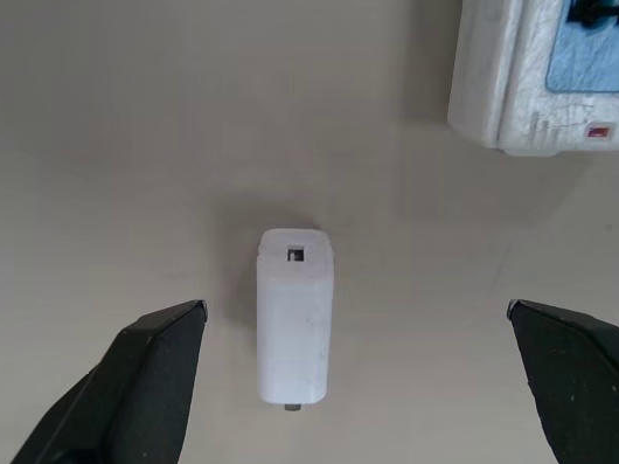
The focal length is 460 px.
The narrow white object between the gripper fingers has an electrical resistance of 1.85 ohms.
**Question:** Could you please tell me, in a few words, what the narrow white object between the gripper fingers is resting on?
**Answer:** A plain, light greyish surface.

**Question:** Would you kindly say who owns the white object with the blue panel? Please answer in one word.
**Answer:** Unknown

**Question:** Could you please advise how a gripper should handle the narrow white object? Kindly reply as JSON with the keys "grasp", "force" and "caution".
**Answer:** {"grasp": "close the fingers on its two long sides", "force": "gentle but firm", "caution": "avoid pressing on the small protruding part at its end"}

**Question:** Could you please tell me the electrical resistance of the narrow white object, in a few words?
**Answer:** It is 1.85 ohms.

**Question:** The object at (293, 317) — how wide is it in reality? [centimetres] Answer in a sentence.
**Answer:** I'd say 2.1 cm.

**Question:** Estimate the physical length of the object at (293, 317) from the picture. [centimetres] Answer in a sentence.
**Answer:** My estimate is 5.5 cm.

